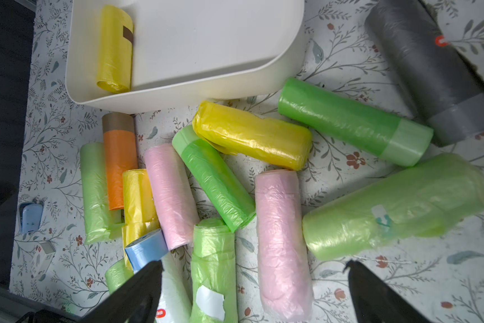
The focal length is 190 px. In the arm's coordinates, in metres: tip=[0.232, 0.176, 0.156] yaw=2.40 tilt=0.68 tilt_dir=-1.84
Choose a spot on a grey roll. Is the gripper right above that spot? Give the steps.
Grey roll: pixel (432, 73)
Spot straight below the gripper: (292, 231)
Gap right in the picture ≈ 0.129 m
Gap up in the picture ≈ 0.139 m
Picture right, in the arm's axes = (cos(yaw), sin(yaw)) = (cos(2.40), sin(2.40)) = (-0.737, 0.675)
Picture up, in the arm's axes = (-sin(yaw), cos(yaw)) = (-0.675, -0.737)
Move = gap right · picture right + gap up · picture up = 0.129 · (-0.737, 0.675) + 0.139 · (-0.675, -0.737) = (-0.189, -0.015) m
Goal = tip + move = (0.232, 0.176) + (-0.189, -0.015) = (0.043, 0.161) m
Distance to move = √((-0.189)² + (-0.015)²) = 0.190 m
Lined up (within 0.02 m)? 0.190 ≥ 0.02, so no
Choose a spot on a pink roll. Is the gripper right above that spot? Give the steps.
Pink roll: pixel (282, 241)
Spot straight below the gripper: (292, 231)
Gap right in the picture ≈ -0.010 m
Gap up in the picture ≈ -0.009 m
Picture right, in the arm's axes = (cos(yaw), sin(yaw)) = (cos(2.40), sin(2.40)) = (-0.737, 0.675)
Picture up, in the arm's axes = (-sin(yaw), cos(yaw)) = (-0.675, -0.737)
Move = gap right · picture right + gap up · picture up = -0.010 · (-0.737, 0.675) + (-0.009) · (-0.675, -0.737) = (0.013, 0.000) m
Goal = tip + move = (0.232, 0.176) + (0.013, 0.000) = (0.245, 0.176) m
Distance to move = √(0.013² + 0.000²) = 0.013 m
Lined up (within 0.02 m)? 0.013 < 0.02, so yes
